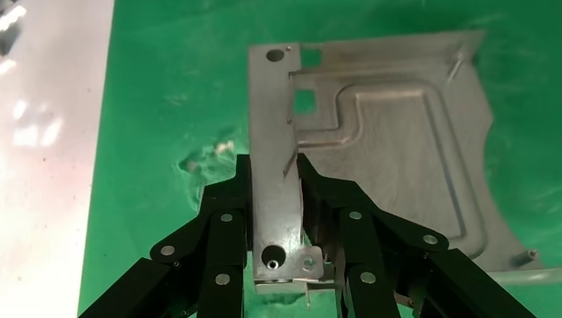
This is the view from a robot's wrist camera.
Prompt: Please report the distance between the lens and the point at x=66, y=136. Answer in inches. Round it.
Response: 18 in

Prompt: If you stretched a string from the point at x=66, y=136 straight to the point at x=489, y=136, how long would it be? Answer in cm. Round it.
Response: 46 cm

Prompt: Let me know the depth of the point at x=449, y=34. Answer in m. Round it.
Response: 0.19 m

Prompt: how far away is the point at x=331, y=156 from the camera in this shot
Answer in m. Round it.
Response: 0.19 m

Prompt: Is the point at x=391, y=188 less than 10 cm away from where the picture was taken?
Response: nope

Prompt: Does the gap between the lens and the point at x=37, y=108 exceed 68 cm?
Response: nope

